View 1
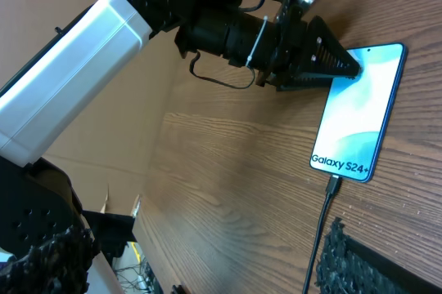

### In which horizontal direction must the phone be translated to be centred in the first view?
left

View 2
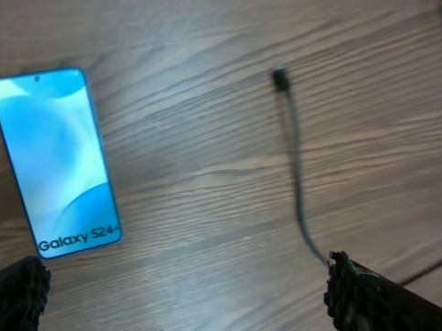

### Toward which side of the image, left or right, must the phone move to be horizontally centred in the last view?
right

